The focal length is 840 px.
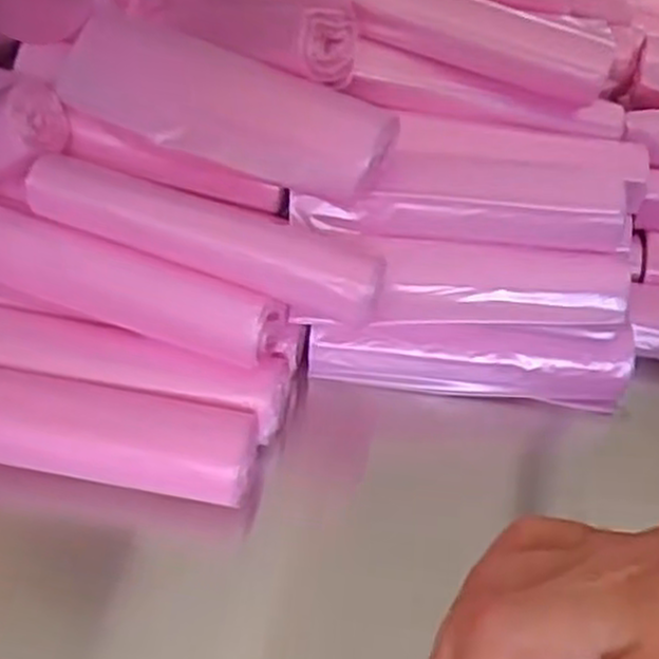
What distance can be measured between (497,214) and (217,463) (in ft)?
0.427

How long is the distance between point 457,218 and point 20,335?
0.161 metres

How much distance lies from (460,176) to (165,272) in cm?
11.1

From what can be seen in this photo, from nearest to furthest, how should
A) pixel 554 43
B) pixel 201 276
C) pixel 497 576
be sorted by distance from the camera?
pixel 497 576, pixel 201 276, pixel 554 43

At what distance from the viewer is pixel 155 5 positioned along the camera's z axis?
358 millimetres

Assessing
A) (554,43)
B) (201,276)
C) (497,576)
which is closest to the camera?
(497,576)

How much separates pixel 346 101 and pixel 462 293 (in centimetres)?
7.9

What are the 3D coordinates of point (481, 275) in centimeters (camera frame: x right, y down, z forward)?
(5.6, -2.0, 30.8)

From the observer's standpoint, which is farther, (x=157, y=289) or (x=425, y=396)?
(x=425, y=396)

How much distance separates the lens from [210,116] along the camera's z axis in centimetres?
30.6

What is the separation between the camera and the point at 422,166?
12.26 inches

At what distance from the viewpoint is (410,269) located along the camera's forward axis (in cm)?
31.1

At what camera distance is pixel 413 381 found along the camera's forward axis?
318 mm

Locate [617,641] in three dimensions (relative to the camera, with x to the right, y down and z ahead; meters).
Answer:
(0.067, 0.073, 0.193)

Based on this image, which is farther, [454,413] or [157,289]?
[454,413]

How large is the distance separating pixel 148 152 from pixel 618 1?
238mm

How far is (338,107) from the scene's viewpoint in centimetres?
29.6

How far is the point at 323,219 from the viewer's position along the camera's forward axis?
0.308 m

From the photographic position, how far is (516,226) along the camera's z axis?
0.301 metres

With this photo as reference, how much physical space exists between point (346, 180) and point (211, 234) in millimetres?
52

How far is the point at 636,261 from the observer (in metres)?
0.348

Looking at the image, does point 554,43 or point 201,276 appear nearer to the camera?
point 201,276

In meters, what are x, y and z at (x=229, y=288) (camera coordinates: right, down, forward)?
(-0.033, -0.014, 0.285)
